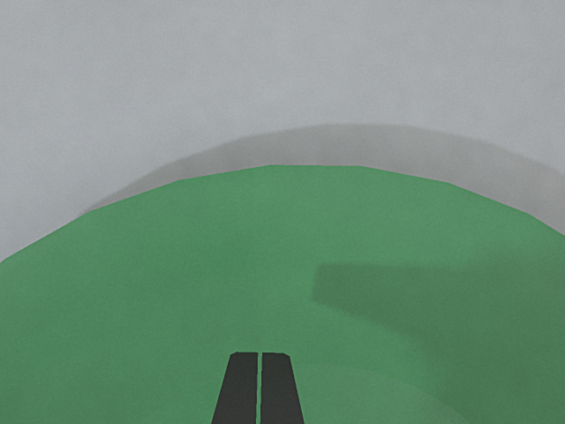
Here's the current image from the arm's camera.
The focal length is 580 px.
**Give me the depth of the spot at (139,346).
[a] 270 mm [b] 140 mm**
[b] 140 mm

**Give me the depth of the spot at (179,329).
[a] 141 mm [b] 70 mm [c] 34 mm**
[a] 141 mm

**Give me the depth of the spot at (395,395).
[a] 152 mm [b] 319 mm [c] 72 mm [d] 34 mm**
[a] 152 mm

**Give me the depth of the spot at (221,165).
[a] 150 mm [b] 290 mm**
[a] 150 mm

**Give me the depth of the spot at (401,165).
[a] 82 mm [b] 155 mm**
[b] 155 mm

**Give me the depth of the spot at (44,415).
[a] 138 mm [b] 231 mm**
[a] 138 mm

